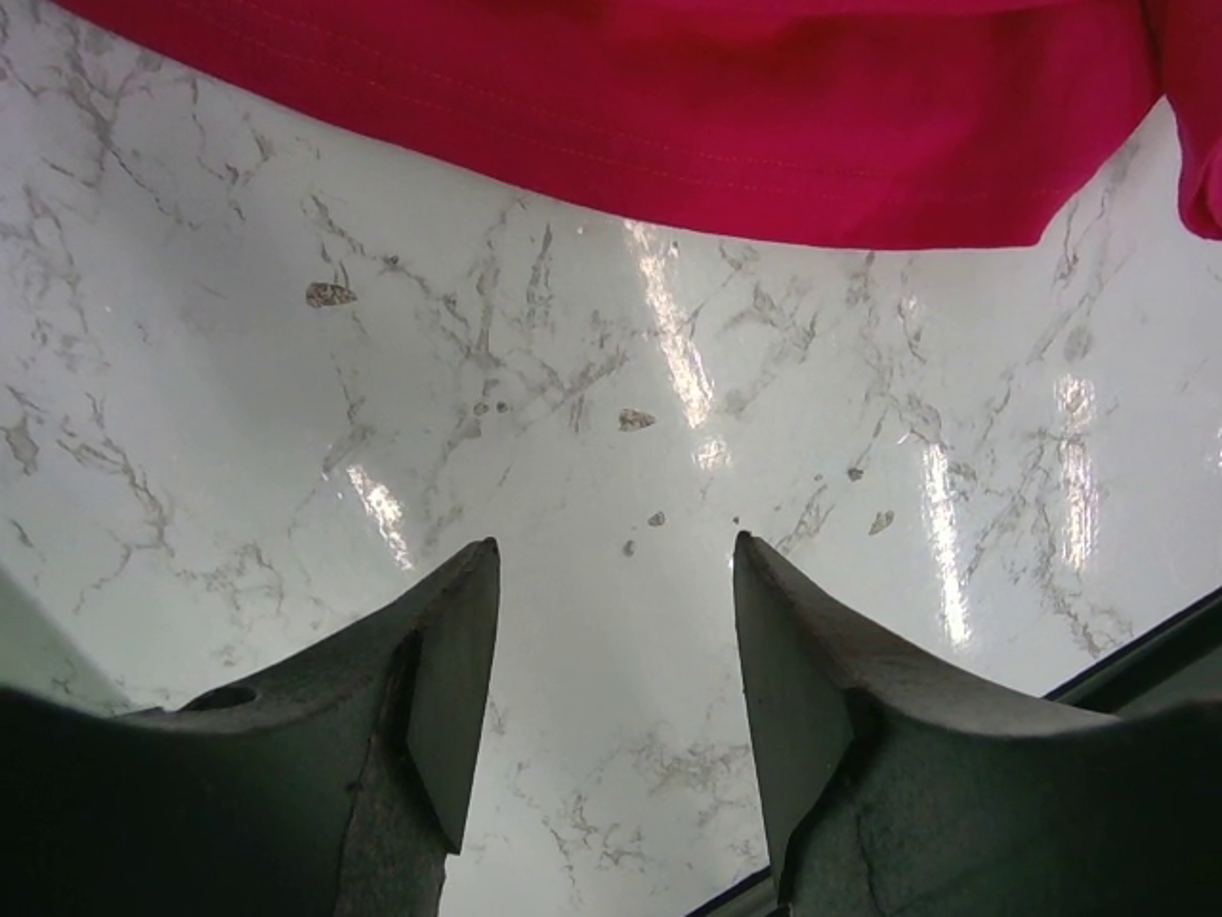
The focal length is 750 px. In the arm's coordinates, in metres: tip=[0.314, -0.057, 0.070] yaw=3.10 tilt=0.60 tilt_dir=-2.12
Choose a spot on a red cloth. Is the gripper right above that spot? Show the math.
Red cloth: pixel (821, 123)
Going straight down, the gripper lands at: (543, 452)
Gap right in the picture ≈ 0.069 m
Gap up in the picture ≈ 0.082 m
Picture right, in the arm's axes = (cos(yaw), sin(yaw)) = (cos(3.10), sin(3.10)) = (-0.999, 0.042)
Picture up, in the arm's axes = (-sin(yaw), cos(yaw)) = (-0.042, -0.999)
Move = gap right × picture right + gap up × picture up = 0.069 × (-0.999, 0.042) + 0.082 × (-0.042, -0.999) = (-0.072, -0.079) m
Target = tip + move = (0.314, -0.057) + (-0.072, -0.079) = (0.242, -0.136) m
Distance to move = √((-0.072)² + (-0.079)²) = 0.107 m
Lined up (within 0.02 m)? 0.107 ≥ 0.02, so no
